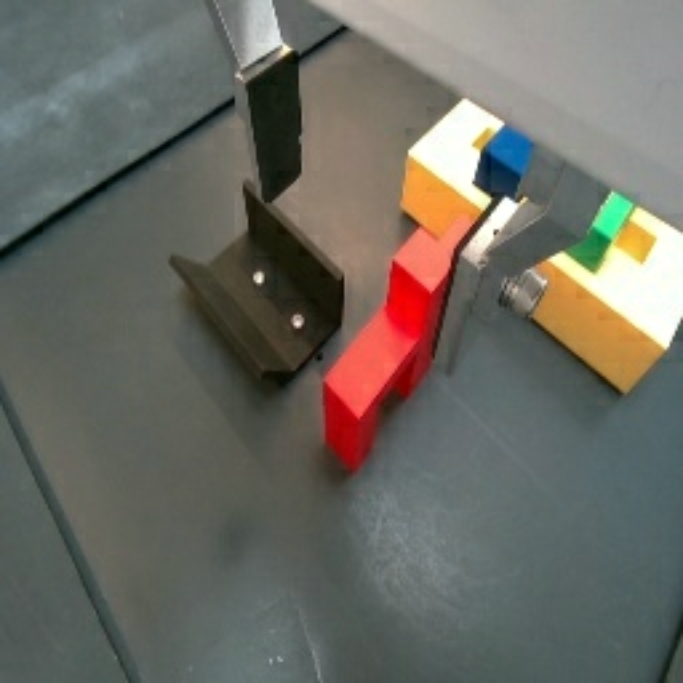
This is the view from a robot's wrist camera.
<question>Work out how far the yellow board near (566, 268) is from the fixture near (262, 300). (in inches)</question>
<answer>around 9.6 inches</answer>
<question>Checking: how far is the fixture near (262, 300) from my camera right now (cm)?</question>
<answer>around 36.2 centimeters</answer>
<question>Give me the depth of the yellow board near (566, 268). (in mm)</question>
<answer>around 317 millimeters</answer>
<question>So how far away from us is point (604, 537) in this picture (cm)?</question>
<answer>around 28.4 centimeters</answer>
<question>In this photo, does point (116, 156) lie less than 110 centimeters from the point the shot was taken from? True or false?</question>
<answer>true</answer>
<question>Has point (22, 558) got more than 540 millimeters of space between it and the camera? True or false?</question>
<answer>false</answer>
